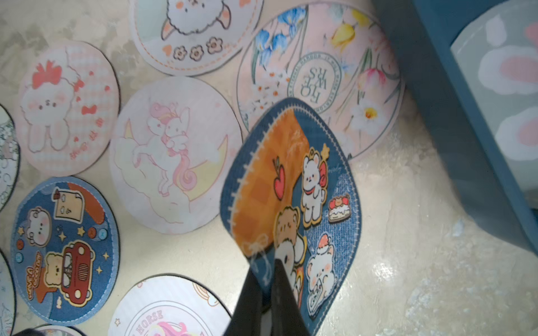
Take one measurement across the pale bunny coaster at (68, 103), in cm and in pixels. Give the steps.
Physical span ~ 17.8 cm
Edges: (55, 176), (78, 42)
Span in pixels = sqrt((78 - 55)**2 + (176 - 42)**2) = 136 px
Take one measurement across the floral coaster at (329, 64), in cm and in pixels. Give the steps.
Physical span ~ 17.8 cm
Edges: (244, 52), (402, 97)
Span in pixels = sqrt((402 - 244)**2 + (97 - 52)**2) = 164 px
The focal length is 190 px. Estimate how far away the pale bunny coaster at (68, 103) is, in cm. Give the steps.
Distance = focal length * physical span / span in pixels = 190 * 17.8 / 136 = 24.9 cm
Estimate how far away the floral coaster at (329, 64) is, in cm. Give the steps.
Distance = focal length * physical span / span in pixels = 190 * 17.8 / 164 = 20.6 cm
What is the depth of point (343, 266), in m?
0.163
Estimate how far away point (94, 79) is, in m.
0.258
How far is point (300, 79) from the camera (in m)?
0.212
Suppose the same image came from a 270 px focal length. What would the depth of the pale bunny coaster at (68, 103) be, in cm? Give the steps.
Distance = focal length * physical span / span in pixels = 270 * 17.8 / 136 = 35.3 cm
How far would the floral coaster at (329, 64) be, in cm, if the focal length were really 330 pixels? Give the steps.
Distance = focal length * physical span / span in pixels = 330 * 17.8 / 164 = 35.8 cm
